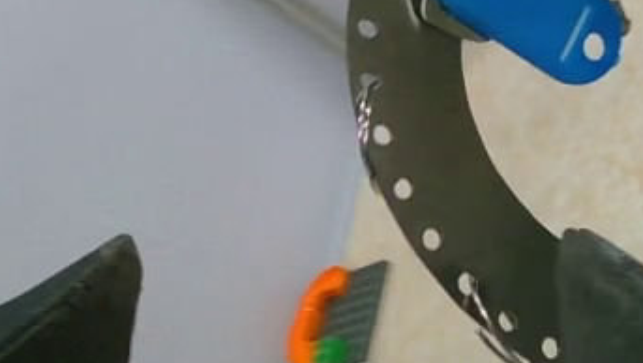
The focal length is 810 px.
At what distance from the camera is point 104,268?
129mm

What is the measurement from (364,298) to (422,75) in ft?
2.486

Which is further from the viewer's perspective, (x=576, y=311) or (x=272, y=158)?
(x=272, y=158)

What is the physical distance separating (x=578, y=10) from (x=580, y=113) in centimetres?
63.0

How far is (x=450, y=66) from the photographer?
6.50 inches

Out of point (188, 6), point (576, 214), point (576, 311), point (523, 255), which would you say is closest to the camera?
point (576, 311)

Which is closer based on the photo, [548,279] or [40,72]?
[548,279]

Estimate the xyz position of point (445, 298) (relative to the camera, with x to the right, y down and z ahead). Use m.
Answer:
(0.122, 0.115, 0.800)

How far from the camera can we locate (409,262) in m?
0.881

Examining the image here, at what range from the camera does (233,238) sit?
969 millimetres

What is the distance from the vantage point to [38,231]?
2.750 ft

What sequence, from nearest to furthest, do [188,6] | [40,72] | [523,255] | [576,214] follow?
[523,255], [576,214], [40,72], [188,6]

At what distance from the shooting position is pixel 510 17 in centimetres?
16.6

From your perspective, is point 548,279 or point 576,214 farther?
point 576,214

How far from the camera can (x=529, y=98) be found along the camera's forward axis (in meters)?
0.848

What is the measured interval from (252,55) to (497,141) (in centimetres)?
37.5

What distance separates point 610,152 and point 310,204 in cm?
44.0

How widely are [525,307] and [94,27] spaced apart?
2.872ft

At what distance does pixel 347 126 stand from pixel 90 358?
3.345 feet

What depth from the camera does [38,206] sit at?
847 mm

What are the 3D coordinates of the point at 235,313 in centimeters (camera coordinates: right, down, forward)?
(-9.8, 15.0, 93.8)

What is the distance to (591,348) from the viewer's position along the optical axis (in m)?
0.123

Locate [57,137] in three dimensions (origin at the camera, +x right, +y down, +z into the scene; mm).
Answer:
(-284, -48, 882)
